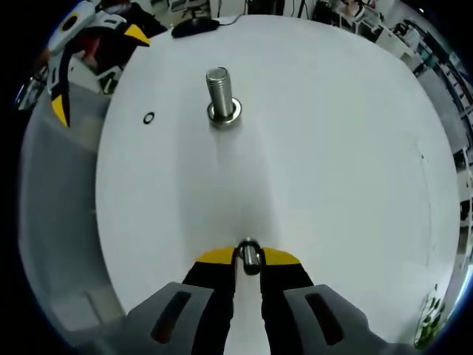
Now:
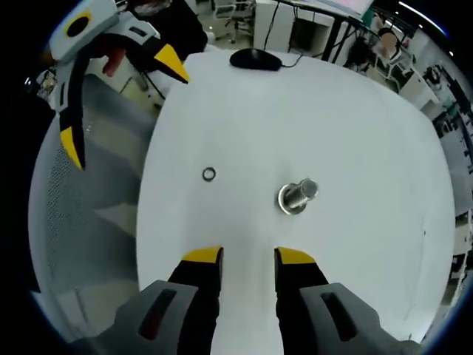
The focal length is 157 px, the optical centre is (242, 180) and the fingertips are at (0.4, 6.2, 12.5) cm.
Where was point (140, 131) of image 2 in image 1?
[98, 113]
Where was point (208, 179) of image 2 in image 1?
[147, 122]
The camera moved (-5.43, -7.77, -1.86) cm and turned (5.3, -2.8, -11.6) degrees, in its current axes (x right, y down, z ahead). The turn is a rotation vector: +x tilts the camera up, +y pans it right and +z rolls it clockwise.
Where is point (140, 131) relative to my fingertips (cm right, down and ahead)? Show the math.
Same point in image 1: (98, 113)
Lens distortion: too large to triangulate
Depth by eye ≈ 22.0 cm
Right of the camera ≈ -17.4 cm
Down from the camera ≈ -8.5 cm
Offset = (right, down, depth) − fingertips = (-17.4, -8.5, 22.0) − (0.4, 6.2, 12.5) = (-17.8, -14.7, 9.5) cm
Between the fingers? no
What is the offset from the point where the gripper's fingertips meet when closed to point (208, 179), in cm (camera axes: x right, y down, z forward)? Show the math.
Same point in image 1: (147, 122)
Lens distortion: too large to triangulate
Depth by eye ≈ 19.8 cm
Right of the camera = (x − centre x) × depth / focal length = (208 − 242) × 19.8 / 157 = -4.3 cm
Down from the camera = (y − centre y) × depth / focal length = (179 − 180) × 19.8 / 157 = -0.1 cm
Offset = (right, down, depth) − fingertips = (-4.3, -0.1, 19.8) − (0.4, 6.2, 12.5) = (-4.7, -6.3, 7.3) cm
Between the fingers? no
